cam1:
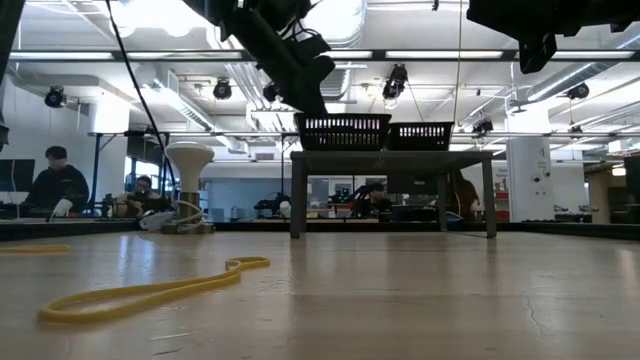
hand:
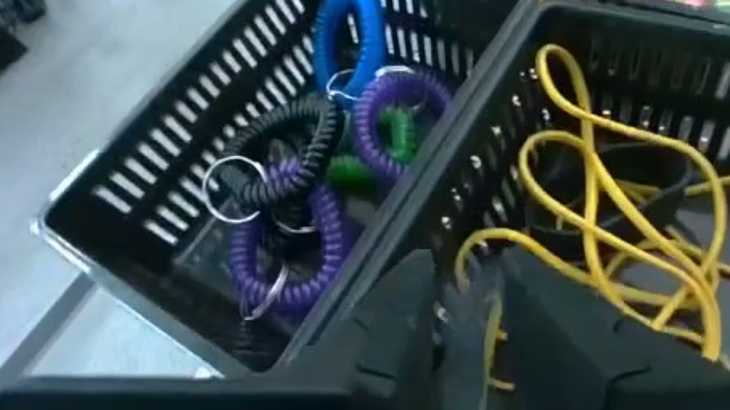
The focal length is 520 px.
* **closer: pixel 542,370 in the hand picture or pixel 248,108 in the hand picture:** pixel 542,370 in the hand picture
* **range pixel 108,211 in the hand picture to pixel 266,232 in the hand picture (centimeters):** 5
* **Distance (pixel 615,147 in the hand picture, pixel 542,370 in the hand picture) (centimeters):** 11
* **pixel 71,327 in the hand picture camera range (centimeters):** 146
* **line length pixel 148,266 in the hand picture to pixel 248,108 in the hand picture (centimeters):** 7
